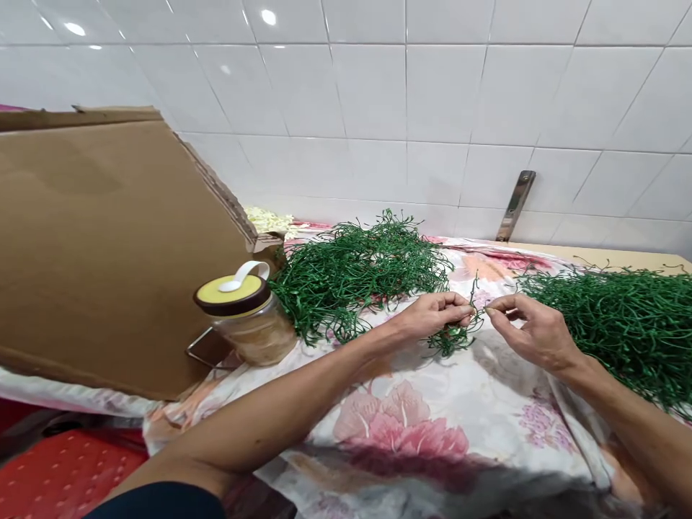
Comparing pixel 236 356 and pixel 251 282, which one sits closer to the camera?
pixel 251 282

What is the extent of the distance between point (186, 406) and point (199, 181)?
0.382 meters

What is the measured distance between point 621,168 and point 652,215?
215mm

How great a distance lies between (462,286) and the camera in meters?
0.456

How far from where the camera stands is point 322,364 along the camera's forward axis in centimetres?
30.1

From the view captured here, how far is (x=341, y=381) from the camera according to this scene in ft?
0.975

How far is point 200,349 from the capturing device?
0.399 metres

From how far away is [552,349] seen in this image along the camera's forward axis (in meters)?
0.211

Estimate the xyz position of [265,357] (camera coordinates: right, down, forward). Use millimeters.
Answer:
(-106, 186, 394)

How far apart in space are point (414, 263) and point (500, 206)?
0.351 metres

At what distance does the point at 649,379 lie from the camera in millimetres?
205

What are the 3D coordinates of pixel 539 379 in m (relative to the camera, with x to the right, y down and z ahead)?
(0.264, 0.226, 0.260)

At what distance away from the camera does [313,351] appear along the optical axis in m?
0.407

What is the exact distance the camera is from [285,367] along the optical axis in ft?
1.251

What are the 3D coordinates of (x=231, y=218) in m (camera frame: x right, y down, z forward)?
(-0.157, -0.080, 0.422)

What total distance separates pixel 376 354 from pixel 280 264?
0.316m

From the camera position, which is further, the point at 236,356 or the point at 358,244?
the point at 358,244

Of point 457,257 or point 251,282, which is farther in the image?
point 457,257

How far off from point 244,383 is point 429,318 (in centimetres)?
29.0

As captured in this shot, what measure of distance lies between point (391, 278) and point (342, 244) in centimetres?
14.4

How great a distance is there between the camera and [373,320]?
43.9 cm
